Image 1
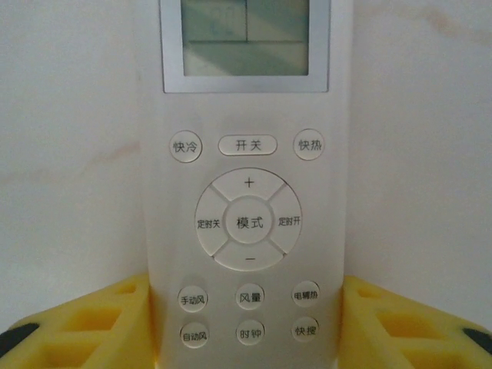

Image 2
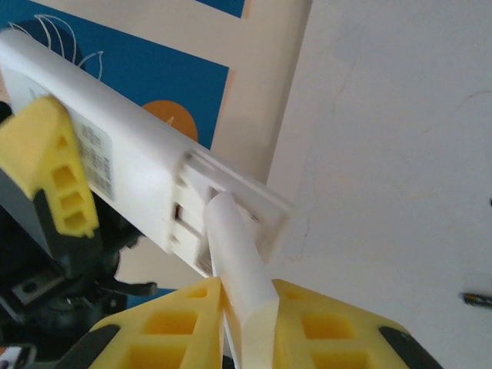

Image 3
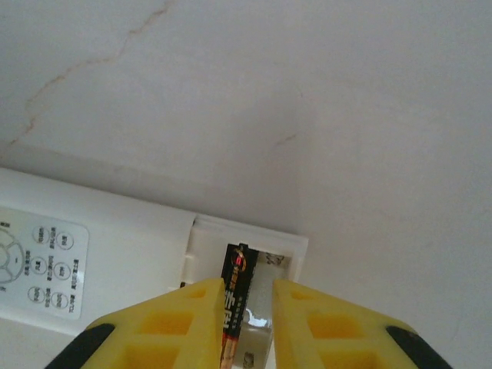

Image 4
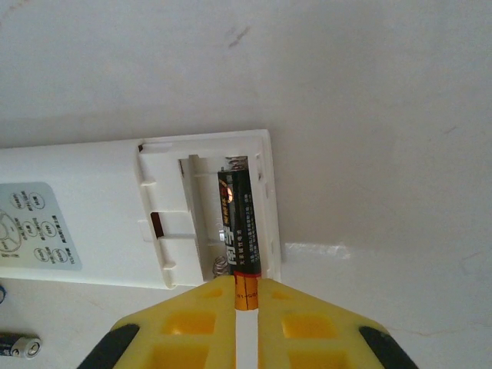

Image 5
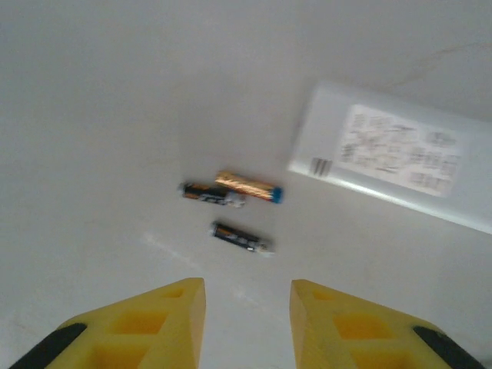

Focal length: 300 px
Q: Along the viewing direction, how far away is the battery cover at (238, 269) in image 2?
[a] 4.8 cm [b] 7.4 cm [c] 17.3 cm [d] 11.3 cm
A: [b]
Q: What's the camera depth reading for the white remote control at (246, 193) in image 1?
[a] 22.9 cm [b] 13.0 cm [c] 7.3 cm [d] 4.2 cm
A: [c]
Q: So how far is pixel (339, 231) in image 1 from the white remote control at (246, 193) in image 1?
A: 2.6 cm
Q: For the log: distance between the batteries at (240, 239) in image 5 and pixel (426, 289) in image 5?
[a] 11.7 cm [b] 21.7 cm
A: [a]
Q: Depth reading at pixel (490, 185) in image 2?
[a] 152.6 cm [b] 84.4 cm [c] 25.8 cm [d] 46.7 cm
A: [c]
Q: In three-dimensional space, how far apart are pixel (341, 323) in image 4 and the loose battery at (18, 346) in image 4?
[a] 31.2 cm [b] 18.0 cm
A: [b]
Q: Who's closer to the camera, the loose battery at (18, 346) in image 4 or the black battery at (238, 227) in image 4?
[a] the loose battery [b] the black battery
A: [b]
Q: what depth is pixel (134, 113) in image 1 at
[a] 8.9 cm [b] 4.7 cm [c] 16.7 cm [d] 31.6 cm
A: [a]
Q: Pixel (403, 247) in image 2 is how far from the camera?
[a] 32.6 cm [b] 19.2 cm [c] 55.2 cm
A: [a]
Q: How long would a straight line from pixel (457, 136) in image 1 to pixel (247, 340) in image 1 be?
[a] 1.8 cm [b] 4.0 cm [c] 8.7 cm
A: [c]
